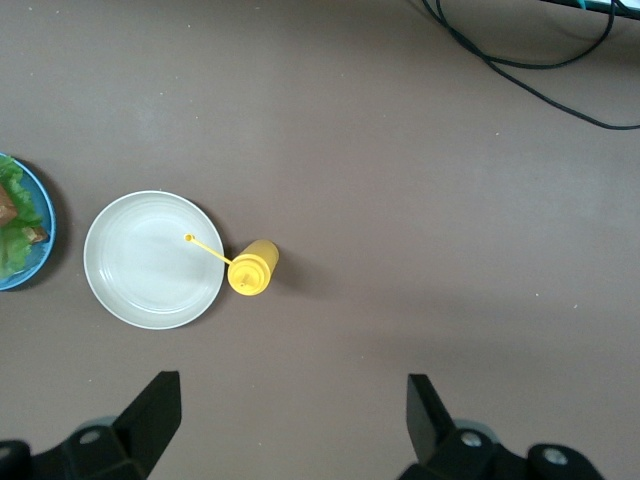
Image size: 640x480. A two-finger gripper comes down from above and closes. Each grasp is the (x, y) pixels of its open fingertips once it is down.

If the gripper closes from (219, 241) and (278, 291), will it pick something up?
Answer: Yes

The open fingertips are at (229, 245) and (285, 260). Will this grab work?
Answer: No

